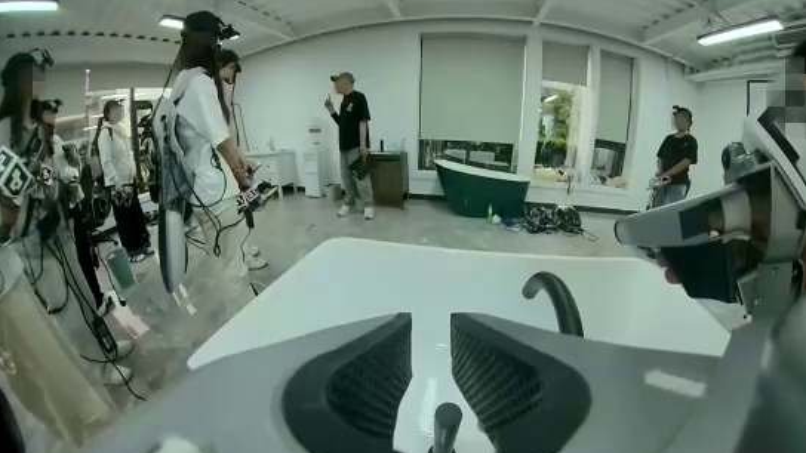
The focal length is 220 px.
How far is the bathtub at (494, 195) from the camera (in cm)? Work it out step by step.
Physical size ≈ 102.3 cm
Endpoints: (442, 185), (523, 201)
Size in the image = √((523 − 442)² + (201 − 185)²) = 83 px
Distance from the camera = focal length × physical size ÷ size in the image = 220 × 102.3 ÷ 83 = 271.2 cm
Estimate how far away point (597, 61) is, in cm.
248.5
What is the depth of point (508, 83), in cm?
288.8
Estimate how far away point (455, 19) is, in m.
2.601
